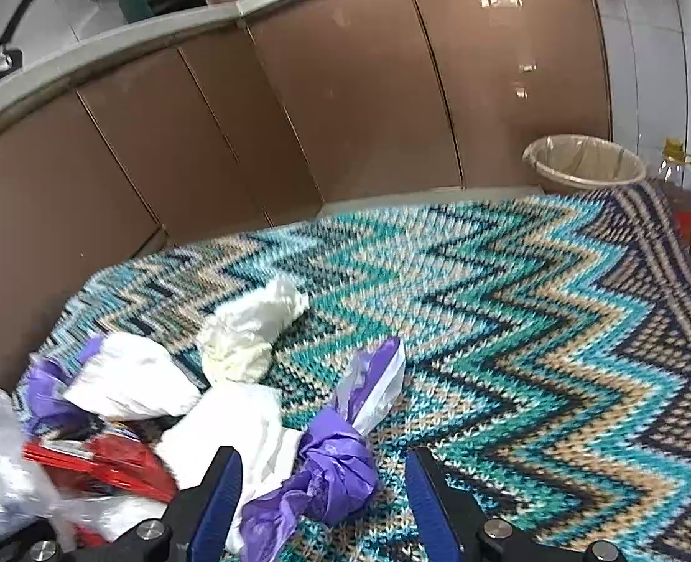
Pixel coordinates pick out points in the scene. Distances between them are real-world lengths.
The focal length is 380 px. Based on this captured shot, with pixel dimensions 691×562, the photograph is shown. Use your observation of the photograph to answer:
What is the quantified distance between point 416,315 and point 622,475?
12.9 centimetres

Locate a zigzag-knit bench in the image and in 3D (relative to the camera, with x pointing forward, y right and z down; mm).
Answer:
(548, 361), at (153, 92, 32)

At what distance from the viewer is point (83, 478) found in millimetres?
124

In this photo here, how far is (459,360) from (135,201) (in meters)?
0.597

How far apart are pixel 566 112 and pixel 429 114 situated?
372 mm

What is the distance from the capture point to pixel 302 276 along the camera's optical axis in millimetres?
256

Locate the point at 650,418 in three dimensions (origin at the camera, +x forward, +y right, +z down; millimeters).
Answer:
(113, 128, 48)

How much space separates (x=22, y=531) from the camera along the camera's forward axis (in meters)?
0.090

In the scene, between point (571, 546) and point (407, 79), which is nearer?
point (571, 546)

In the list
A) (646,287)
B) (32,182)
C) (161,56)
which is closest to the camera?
(646,287)

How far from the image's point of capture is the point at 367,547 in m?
0.116

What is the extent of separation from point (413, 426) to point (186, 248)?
0.282 m

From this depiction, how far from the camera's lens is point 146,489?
12.7 centimetres

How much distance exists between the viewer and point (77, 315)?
0.346 meters

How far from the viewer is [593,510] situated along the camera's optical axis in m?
0.098

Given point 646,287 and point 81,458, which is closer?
point 81,458

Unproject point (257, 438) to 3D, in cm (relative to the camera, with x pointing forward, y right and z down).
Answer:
(14.9, -3.7, 6.6)

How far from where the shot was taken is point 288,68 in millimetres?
944
